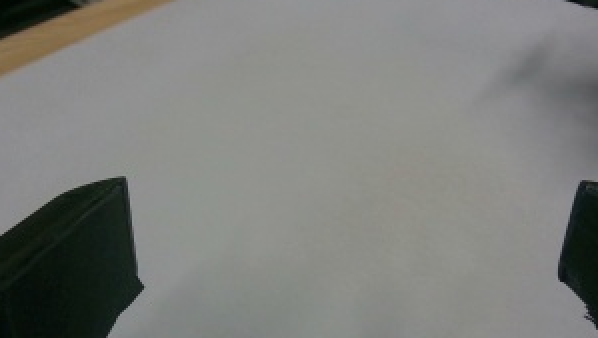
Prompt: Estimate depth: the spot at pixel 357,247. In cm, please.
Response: Approx. 25.7 cm.

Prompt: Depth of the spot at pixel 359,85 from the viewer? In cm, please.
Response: Approx. 37.5 cm.

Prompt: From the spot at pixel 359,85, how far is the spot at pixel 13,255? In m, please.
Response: Approx. 0.337 m.

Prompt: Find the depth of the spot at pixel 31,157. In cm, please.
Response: Approx. 30.0 cm.

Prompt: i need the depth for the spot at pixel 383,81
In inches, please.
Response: Approx. 15.0 in.

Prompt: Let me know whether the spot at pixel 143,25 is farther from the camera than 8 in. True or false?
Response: True.

